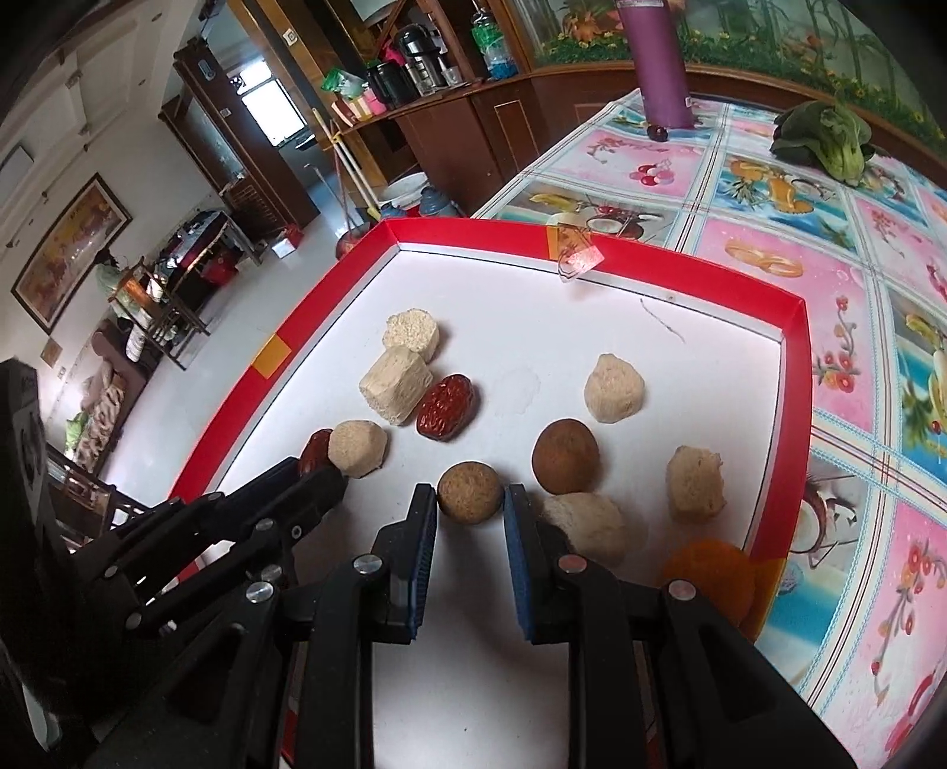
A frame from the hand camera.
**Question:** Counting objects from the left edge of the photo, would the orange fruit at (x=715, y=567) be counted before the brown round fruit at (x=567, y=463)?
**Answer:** no

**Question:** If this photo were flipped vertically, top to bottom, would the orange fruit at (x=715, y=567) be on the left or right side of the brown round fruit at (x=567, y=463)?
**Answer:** right

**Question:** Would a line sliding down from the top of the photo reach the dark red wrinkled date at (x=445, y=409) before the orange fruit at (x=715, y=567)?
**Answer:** yes

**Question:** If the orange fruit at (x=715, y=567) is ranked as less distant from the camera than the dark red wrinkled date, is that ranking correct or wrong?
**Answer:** correct

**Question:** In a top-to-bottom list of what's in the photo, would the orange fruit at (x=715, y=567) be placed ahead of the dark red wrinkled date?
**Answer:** no

